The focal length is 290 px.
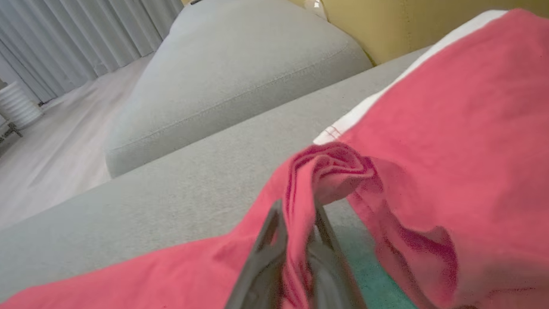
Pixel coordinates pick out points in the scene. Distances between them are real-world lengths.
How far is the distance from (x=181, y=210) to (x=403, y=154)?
0.568 ft

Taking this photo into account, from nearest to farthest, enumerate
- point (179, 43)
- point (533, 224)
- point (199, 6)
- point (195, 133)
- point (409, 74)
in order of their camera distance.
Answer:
point (533, 224) < point (409, 74) < point (195, 133) < point (179, 43) < point (199, 6)

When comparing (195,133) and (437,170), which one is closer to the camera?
(437,170)

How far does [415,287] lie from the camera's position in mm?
121

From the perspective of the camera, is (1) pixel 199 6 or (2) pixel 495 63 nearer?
(2) pixel 495 63

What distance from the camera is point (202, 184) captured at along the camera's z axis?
10.30 inches

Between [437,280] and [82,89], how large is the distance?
3941 mm

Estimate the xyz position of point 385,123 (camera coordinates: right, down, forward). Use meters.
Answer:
(0.068, -0.019, 0.177)

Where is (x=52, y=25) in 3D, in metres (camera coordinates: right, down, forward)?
(-2.299, -1.331, 3.241)

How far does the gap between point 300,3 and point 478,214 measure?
3.627 ft

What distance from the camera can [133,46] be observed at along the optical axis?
347.2 centimetres

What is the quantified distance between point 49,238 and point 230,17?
34.34 inches

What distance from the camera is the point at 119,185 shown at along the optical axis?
1.122ft

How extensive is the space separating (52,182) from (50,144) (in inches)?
28.61

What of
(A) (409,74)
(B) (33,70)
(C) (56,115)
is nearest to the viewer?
(A) (409,74)

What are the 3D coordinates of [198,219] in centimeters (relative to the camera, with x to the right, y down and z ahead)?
(-5.7, 4.9, 22.0)

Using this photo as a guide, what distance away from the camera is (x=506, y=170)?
0.12 m

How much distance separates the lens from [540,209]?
0.10m

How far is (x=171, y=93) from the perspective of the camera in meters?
0.61

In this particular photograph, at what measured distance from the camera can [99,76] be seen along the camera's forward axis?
11.655 feet

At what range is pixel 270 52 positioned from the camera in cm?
59.4

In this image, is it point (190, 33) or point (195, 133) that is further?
point (190, 33)

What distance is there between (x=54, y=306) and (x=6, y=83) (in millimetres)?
3671
